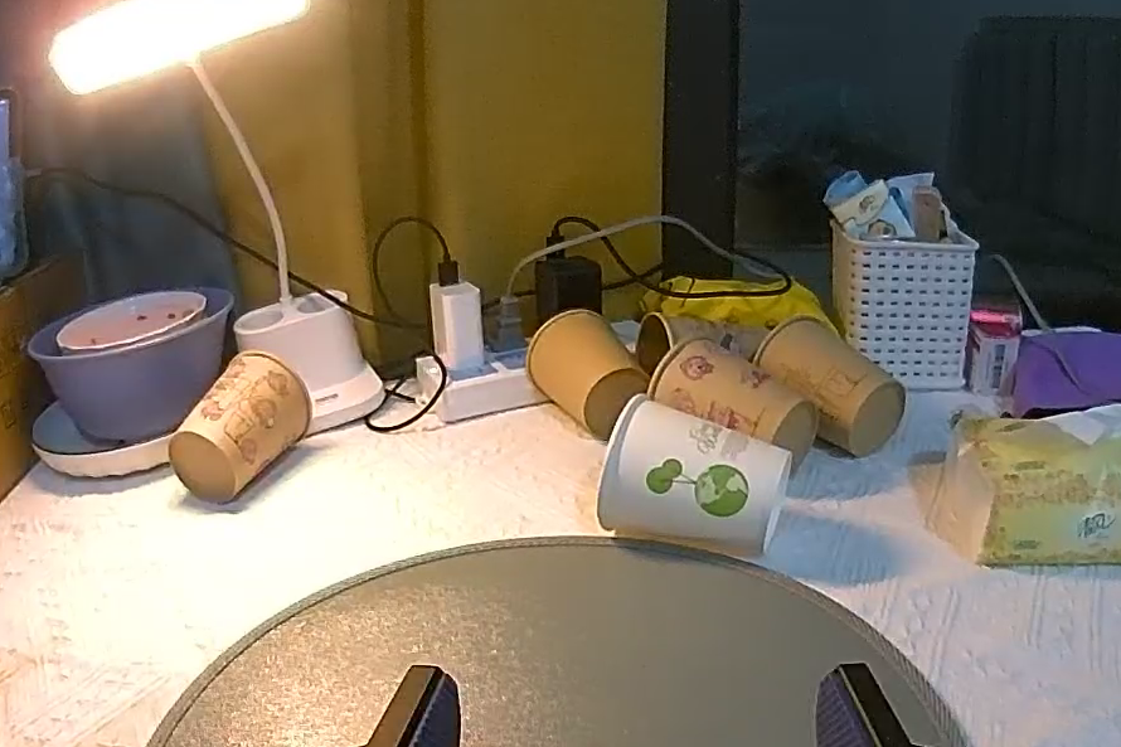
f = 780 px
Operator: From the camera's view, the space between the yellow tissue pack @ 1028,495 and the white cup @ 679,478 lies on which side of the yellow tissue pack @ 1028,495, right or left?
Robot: left
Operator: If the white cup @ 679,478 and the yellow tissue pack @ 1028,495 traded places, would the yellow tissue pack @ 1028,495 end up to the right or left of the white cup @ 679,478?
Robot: left
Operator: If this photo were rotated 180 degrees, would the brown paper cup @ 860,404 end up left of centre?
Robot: yes
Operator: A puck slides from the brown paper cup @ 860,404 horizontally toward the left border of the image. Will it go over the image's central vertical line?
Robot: yes
